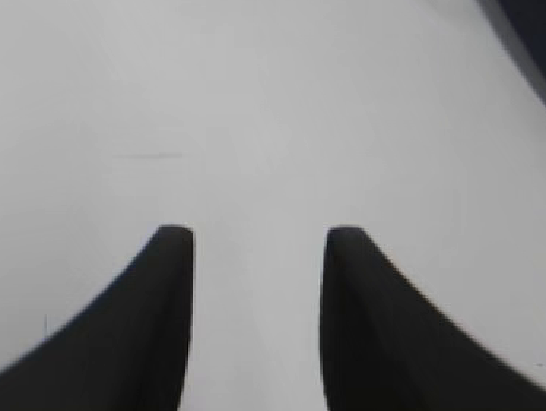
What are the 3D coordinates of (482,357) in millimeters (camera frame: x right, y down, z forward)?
(23, 17, 83)

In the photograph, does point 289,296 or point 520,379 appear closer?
point 520,379

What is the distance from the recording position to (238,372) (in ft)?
1.233

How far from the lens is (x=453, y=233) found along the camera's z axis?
16.46 inches

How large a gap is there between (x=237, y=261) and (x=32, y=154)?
0.141 m

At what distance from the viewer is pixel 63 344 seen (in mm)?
81

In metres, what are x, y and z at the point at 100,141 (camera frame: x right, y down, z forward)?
(-0.106, -0.039, 0.438)

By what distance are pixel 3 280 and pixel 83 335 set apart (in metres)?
0.331

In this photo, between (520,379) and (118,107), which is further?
(118,107)

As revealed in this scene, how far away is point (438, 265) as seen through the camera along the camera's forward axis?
41.0 centimetres

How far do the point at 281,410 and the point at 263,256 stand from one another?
3.23 inches

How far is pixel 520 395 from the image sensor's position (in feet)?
0.244

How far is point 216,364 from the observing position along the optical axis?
0.374 metres

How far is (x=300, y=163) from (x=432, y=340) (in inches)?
13.97

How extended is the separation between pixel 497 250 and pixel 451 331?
1.121 feet

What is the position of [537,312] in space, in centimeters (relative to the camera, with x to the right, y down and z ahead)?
(14.2, 5.6, 40.0)

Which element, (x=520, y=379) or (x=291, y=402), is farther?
(x=291, y=402)

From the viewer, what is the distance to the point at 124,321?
8.6 centimetres

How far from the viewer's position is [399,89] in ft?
1.533

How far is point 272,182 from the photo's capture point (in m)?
0.431

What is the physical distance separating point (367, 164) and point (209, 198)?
0.098m
